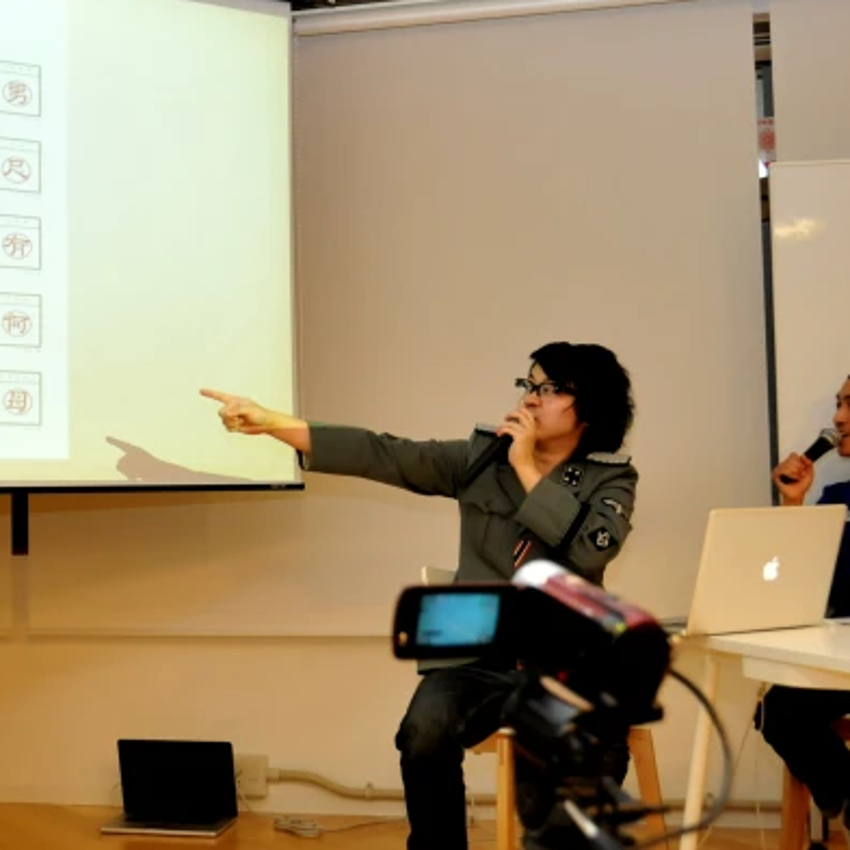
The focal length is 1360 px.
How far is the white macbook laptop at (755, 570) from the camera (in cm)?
252.0
